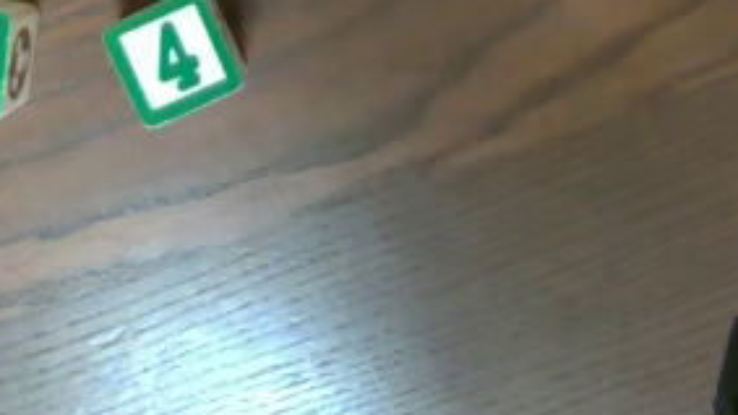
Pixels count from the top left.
depth at the surface at x=314, y=374 = 28.7 centimeters.
the surface at x=535, y=71 to the surface at x=314, y=374 straight line = 12.1 centimeters.
the surface at x=50, y=103 camera distance = 25.0 centimeters.
camera range to the surface at x=538, y=411 = 30.1 centimeters.
